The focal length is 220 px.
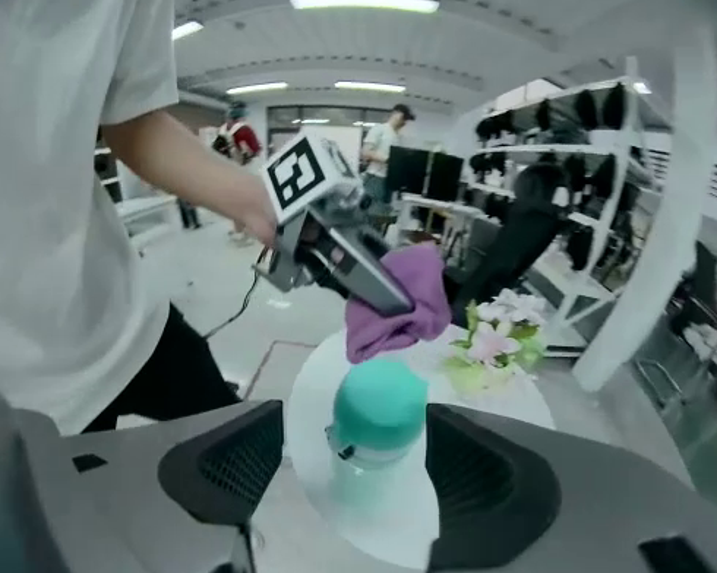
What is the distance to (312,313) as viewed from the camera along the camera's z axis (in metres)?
1.696

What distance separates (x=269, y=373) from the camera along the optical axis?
1.148 metres

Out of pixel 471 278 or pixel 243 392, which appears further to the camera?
pixel 243 392

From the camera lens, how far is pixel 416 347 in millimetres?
500

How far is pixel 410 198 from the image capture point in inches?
86.40

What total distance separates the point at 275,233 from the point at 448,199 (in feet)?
7.894

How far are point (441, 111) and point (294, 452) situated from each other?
6.923 m

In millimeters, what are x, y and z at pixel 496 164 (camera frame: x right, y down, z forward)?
(1382, -1231, 1882)

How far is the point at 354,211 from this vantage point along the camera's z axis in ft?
0.728

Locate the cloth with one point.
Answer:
[428, 284]

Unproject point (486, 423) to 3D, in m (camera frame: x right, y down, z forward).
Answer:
(0.044, 0.046, 0.063)

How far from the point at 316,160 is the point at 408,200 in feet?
7.359

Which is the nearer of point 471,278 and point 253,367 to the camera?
point 471,278

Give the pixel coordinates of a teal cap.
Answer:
(379, 408)

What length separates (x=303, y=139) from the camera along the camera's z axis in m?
0.166

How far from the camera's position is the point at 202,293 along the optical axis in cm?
180.0

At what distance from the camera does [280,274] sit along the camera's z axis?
228 millimetres

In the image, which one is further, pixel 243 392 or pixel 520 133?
pixel 520 133

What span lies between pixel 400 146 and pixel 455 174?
0.630 metres
